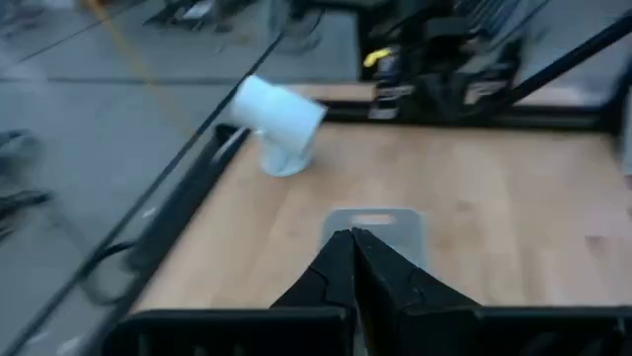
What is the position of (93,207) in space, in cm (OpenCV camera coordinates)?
(-135.4, 15.6, 190.4)

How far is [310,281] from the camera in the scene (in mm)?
68

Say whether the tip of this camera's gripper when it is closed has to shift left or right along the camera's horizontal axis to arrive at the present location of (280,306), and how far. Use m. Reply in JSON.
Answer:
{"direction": "left", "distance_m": 0.017}

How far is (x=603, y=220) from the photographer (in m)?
0.479

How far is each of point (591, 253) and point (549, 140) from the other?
0.261 m

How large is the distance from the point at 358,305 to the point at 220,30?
4.330 m

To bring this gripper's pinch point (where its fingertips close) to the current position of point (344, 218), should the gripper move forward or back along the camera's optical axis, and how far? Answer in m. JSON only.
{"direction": "forward", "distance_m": 0.340}

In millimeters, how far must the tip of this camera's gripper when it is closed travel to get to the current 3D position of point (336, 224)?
342

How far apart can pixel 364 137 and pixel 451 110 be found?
188 millimetres

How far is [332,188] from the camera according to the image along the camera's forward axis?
23.85 inches

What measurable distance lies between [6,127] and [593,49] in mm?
3909

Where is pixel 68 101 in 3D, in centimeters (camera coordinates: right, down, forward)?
(-237.7, -75.9, 300.6)

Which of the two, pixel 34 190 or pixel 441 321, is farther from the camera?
pixel 34 190

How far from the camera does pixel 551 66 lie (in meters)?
0.625

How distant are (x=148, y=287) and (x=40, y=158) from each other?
8.527ft

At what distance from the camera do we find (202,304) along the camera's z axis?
1.546 ft

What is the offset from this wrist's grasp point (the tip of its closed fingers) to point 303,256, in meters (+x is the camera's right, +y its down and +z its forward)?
(-0.034, 0.100, 0.397)

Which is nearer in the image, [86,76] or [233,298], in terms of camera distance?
[233,298]

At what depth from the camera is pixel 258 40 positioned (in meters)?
3.475

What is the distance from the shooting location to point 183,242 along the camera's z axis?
560 mm

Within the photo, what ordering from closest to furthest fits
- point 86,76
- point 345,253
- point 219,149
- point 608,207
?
point 345,253
point 608,207
point 219,149
point 86,76

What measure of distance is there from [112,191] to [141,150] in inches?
15.42

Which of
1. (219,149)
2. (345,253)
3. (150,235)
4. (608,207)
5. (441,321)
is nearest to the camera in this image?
(441,321)

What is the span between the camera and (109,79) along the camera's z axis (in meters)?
3.246

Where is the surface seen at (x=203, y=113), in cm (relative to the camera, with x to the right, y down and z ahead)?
(-90.5, -53.6, 251.7)

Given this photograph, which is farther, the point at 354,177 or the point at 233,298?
the point at 354,177

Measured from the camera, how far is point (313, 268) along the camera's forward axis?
7.5 centimetres
